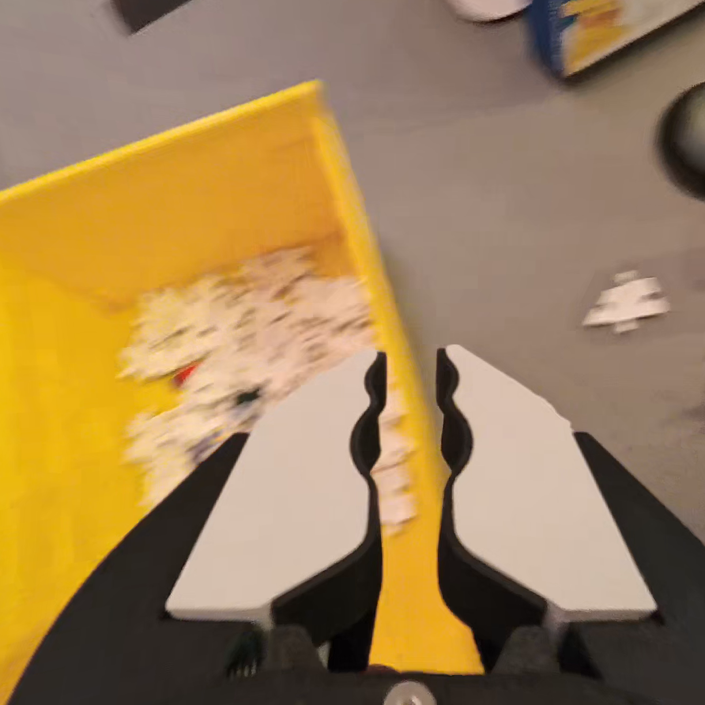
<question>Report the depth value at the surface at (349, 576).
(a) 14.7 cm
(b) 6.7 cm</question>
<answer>b</answer>
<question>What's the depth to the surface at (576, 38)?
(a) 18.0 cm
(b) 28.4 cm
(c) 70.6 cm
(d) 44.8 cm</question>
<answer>b</answer>
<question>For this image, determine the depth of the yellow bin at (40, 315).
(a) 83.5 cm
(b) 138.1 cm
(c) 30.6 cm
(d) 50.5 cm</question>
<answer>c</answer>
